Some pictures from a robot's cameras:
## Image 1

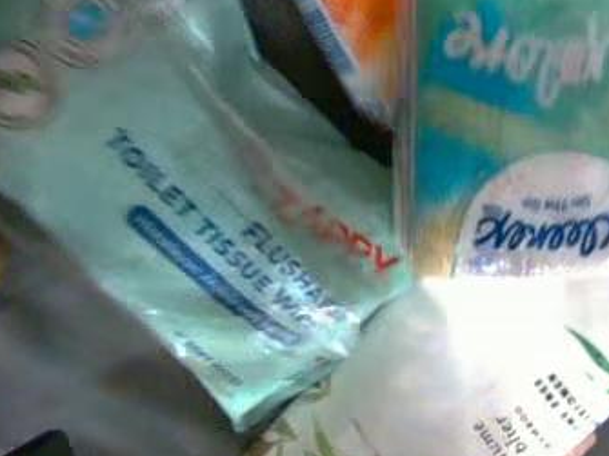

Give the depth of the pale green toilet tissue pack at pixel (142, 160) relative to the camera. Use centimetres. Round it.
13 cm

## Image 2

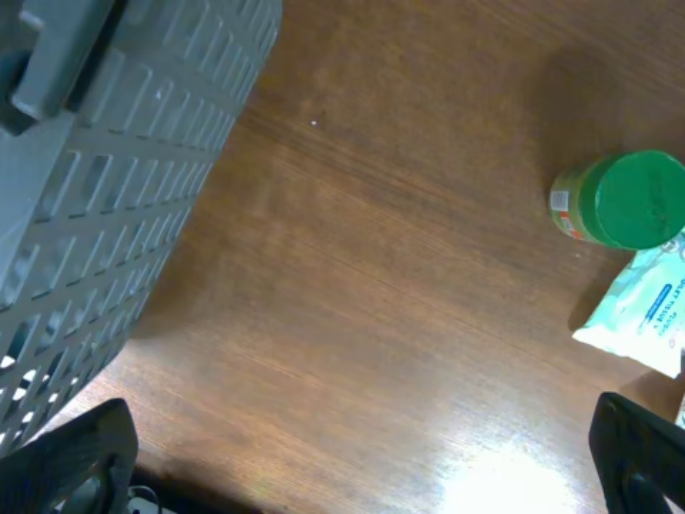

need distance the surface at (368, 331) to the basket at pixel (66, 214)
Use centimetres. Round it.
27 cm

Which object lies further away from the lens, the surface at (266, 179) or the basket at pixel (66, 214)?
the surface at (266, 179)

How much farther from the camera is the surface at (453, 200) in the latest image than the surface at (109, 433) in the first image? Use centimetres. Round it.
20 cm

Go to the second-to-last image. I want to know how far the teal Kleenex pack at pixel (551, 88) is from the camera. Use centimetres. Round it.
10 cm

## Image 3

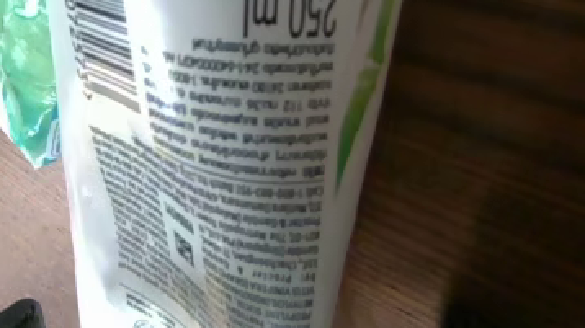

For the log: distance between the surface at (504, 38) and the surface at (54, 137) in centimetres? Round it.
9 cm

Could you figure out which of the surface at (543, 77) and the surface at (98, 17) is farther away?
the surface at (543, 77)

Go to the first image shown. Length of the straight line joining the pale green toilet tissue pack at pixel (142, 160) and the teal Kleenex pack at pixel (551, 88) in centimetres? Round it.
8 cm

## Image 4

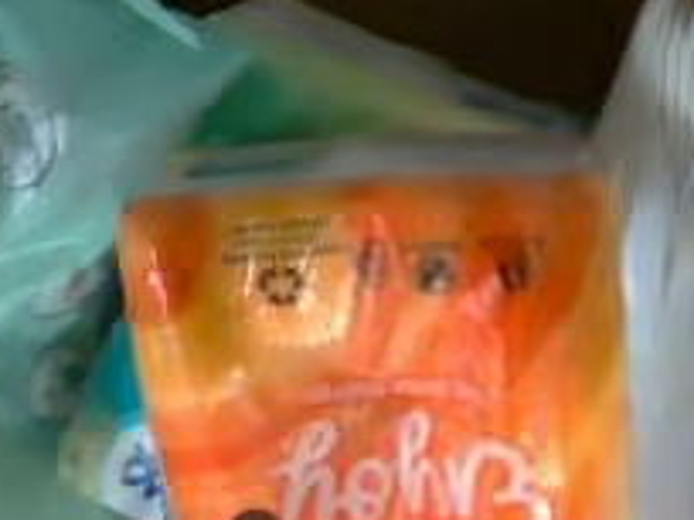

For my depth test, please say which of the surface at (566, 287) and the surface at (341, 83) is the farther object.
the surface at (341, 83)

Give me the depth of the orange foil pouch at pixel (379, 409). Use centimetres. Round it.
12 cm

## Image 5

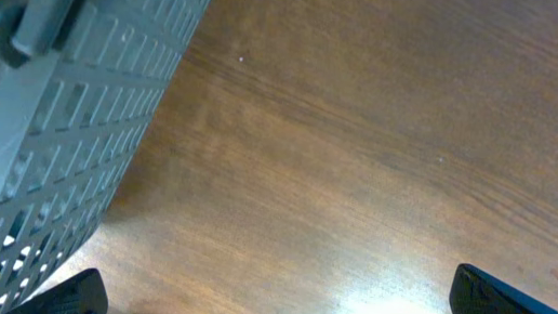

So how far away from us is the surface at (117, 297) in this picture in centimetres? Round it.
42 cm

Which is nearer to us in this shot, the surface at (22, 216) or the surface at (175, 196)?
the surface at (22, 216)

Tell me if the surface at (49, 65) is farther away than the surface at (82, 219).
no

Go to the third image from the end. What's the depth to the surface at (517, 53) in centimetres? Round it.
8 cm

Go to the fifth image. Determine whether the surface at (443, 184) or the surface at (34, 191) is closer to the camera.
the surface at (34, 191)

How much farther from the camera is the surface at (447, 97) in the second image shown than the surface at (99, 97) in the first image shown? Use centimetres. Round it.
25 cm

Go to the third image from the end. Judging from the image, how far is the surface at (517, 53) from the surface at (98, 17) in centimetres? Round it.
6 cm

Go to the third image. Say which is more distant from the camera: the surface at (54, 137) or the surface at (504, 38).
the surface at (54, 137)

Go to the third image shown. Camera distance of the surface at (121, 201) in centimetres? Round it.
8 cm

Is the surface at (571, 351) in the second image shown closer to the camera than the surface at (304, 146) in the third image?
no

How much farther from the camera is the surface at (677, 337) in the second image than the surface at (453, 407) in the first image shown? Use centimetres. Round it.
21 cm

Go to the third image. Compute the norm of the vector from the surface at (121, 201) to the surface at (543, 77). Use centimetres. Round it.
6 cm

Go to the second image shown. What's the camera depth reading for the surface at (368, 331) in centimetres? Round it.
40 cm

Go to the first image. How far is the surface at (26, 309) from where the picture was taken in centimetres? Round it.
17 cm

